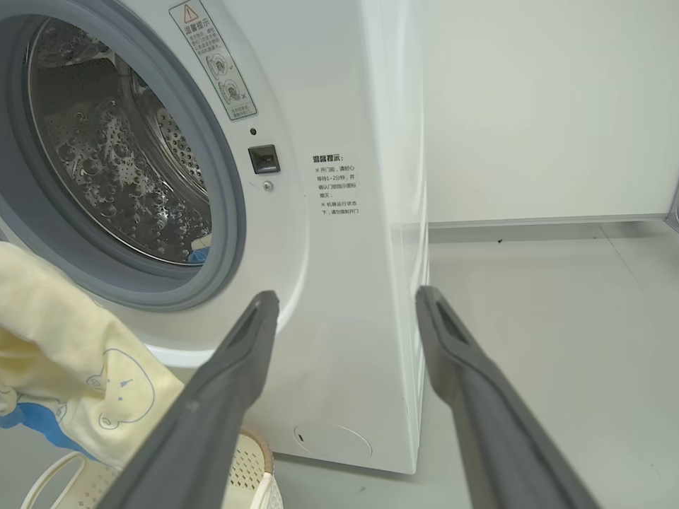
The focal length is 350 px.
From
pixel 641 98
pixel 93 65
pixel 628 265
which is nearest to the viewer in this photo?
pixel 93 65

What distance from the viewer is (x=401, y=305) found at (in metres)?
0.321

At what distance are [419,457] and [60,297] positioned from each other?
506 millimetres

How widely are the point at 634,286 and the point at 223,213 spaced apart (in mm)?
860

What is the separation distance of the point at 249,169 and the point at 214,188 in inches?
1.55

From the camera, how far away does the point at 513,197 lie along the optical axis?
831mm

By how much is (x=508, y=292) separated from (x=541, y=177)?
282mm

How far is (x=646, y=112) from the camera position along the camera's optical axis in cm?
67.0

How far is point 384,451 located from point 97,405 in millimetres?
335

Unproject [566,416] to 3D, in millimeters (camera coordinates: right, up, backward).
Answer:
(360, -258, -529)

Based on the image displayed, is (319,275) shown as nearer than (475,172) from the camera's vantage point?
Yes

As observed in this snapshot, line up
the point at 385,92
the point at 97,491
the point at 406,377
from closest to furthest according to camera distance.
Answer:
the point at 385,92, the point at 406,377, the point at 97,491

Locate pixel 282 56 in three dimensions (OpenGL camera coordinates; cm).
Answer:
(-3.6, 12.6, -21.8)

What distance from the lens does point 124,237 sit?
509 millimetres

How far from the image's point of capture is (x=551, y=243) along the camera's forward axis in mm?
905

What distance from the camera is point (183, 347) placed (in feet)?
1.518

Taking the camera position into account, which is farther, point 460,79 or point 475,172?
point 475,172

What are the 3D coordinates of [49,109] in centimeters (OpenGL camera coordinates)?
(-37.6, 18.9, -44.1)

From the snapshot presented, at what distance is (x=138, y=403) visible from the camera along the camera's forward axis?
308 mm

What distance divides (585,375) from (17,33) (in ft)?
2.936

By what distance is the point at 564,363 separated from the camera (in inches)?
23.96

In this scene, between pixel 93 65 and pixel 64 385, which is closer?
pixel 64 385

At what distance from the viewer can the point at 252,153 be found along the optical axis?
0.921ft
